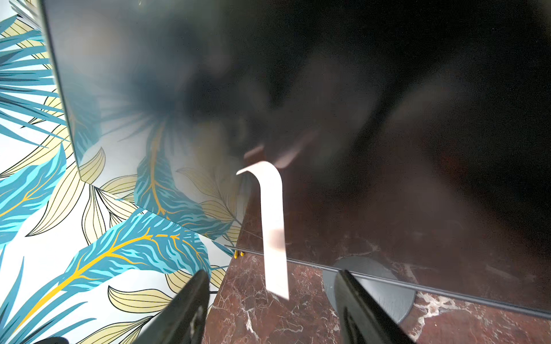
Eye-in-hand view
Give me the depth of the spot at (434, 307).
Approx. 13.2 in.
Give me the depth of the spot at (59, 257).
Approx. 21.0 in.
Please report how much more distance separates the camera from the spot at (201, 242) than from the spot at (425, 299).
Approx. 17.5 in.
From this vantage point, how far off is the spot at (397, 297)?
Approx. 14.4 in.
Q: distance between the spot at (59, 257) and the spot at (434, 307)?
Approx. 35.1 in.
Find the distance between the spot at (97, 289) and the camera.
Approx. 22.6 in.
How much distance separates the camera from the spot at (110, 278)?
Approx. 23.4 in.
